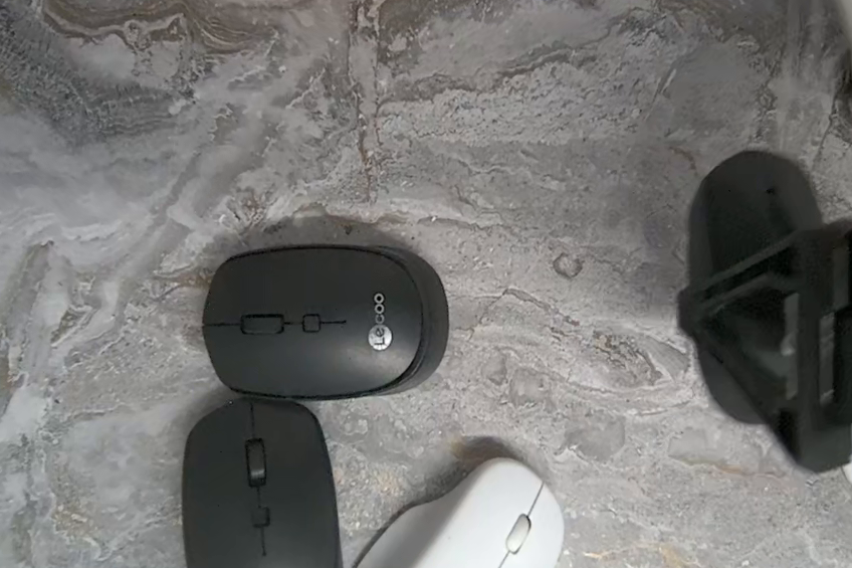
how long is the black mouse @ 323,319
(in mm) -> 96
